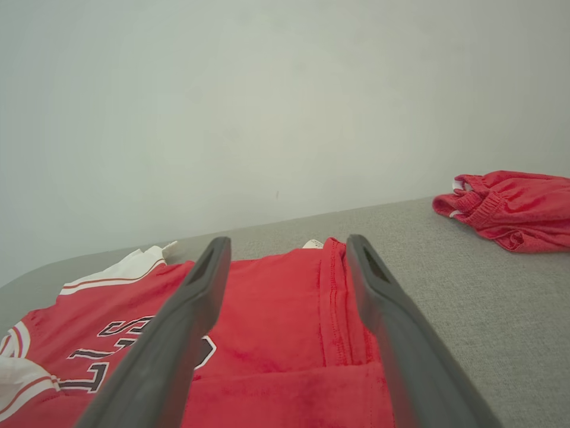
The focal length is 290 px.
- I want to know how far the spot at pixel x=25, y=213 is from the camera. Report lengths in centimetres.
- 80.4 centimeters
- closer one? the spot at pixel x=523, y=114 / the spot at pixel x=315, y=340
- The spot at pixel x=315, y=340
- Tell me how far it is between the spot at pixel x=129, y=203 and the spot at pixel x=22, y=361. Report lengths in centimetres.
- 53.9 centimeters
- Tell me if the spot at pixel x=129, y=203 is farther away than the spot at pixel x=22, y=361.
- Yes
- Pick the nearer of the spot at pixel x=460, y=35 and the spot at pixel x=455, y=302.
- The spot at pixel x=455, y=302
- How far does the spot at pixel x=315, y=340 sit from the spot at pixel x=25, y=213 (centimetres)?
- 92.9 centimeters
